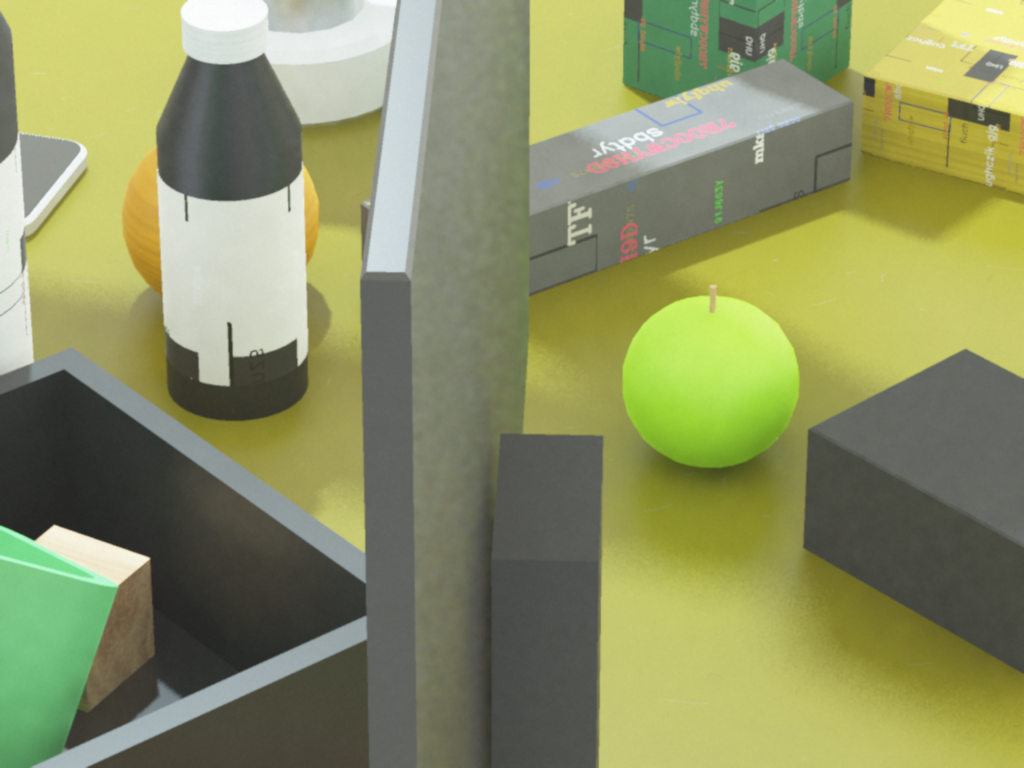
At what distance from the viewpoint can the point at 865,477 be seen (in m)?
1.523

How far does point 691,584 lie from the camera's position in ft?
5.066

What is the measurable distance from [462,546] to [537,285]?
78.9 cm

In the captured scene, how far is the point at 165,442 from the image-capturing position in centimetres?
147.8

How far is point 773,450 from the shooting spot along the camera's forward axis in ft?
5.305

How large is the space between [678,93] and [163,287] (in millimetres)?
298

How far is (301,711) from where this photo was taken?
54.15 inches

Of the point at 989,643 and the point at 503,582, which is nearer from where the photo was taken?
the point at 503,582

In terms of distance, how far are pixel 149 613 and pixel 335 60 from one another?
0.381m

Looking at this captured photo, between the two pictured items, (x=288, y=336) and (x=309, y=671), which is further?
(x=288, y=336)

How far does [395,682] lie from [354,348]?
36.72 inches

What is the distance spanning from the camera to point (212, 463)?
1466mm

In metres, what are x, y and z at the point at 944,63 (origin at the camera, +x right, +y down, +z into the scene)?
(0.172, -0.127, 1.795)

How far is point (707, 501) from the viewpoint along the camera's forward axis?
5.211 feet

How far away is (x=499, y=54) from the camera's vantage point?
1.081 m

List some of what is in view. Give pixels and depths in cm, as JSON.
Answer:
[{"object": "box", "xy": [680, 169], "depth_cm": 172.7}]

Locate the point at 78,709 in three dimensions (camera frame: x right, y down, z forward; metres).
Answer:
(-0.141, 0.106, 1.473)
